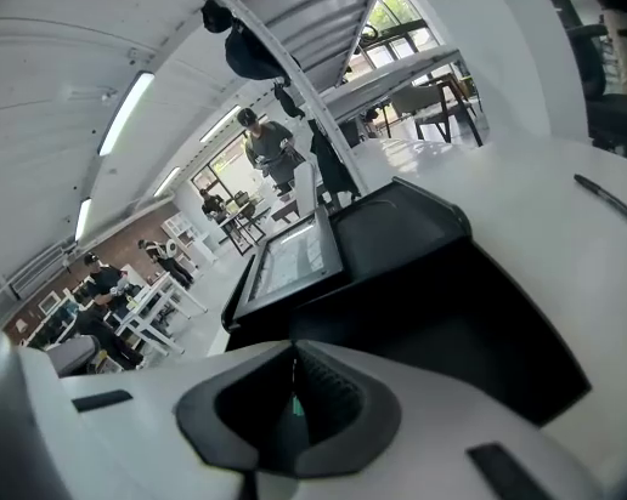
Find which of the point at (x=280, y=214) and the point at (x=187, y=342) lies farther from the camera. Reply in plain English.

The more distant is the point at (x=187, y=342).

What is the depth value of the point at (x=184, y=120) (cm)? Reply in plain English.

Maybe 260 cm.

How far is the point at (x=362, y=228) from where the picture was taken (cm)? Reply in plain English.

19 cm.

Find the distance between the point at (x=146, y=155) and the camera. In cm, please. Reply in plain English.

Roughly 256 cm.

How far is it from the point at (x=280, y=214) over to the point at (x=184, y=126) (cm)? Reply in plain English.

I'd say 342 cm.

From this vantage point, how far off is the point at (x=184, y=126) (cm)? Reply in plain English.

277 cm.

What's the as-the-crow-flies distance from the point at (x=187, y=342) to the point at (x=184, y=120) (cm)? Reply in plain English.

388 cm

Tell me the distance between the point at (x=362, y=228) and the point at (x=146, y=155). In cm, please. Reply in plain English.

Straight line: 447 cm.

